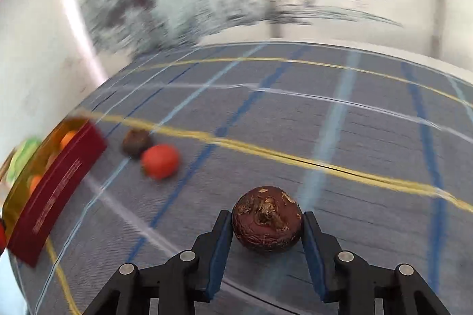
Measure the width of the dark brown wrinkled fruit at pixel (267, 220) from the image. I need it in cm. Just the number.
3.8
What's the depth to the small red fruit at pixel (159, 160) in cm? Just the number.
16.5
how far away is the dark brown wrinkled fruit at pixel (267, 220) from the camera in this shot
I need it in cm. Just the number.
10.6
